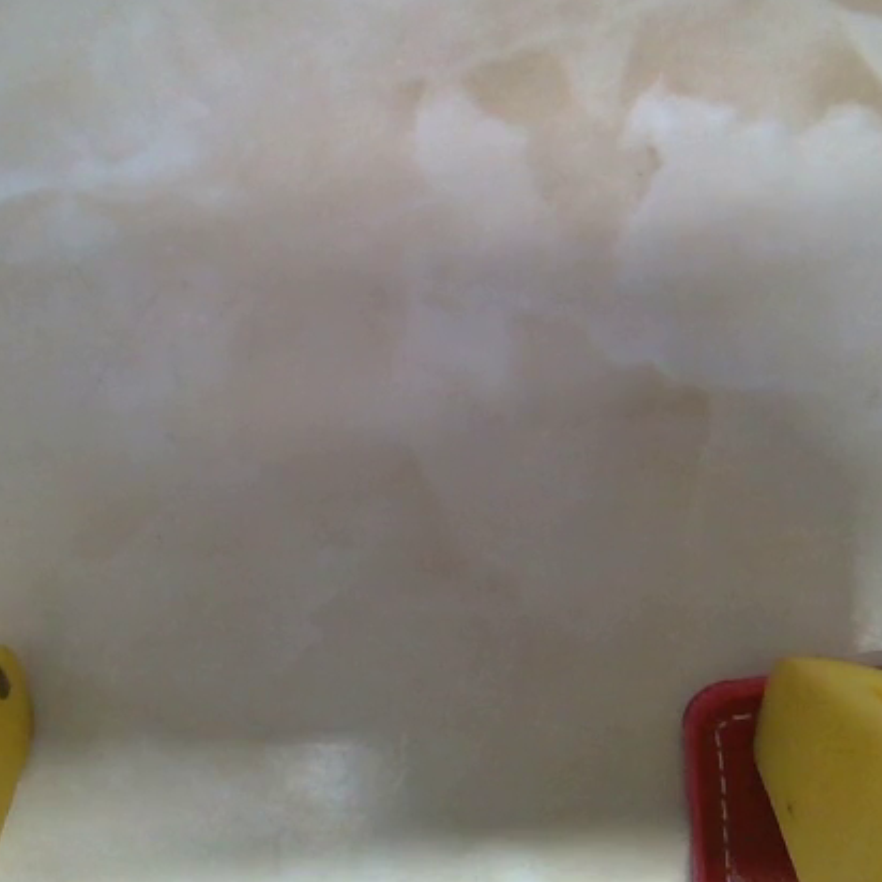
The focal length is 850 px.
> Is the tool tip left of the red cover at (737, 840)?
yep
